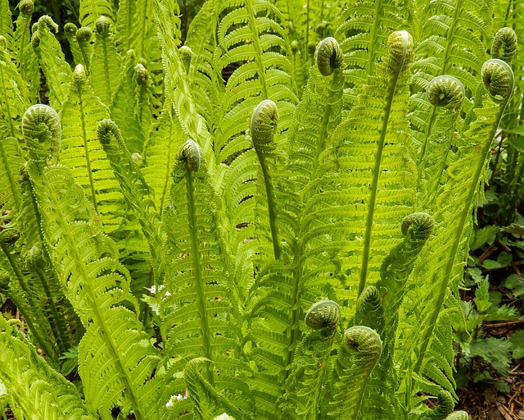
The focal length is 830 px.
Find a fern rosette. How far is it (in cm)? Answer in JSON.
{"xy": [498, 79], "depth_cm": 105.2}
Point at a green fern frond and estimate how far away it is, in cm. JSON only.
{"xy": [371, 166], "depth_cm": 114.4}
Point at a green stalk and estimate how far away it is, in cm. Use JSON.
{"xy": [458, 239], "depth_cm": 122.7}
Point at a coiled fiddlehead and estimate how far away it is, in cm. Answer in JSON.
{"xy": [264, 150], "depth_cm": 112.1}
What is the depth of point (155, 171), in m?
1.626
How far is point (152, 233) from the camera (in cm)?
143.0
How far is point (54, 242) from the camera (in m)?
1.224
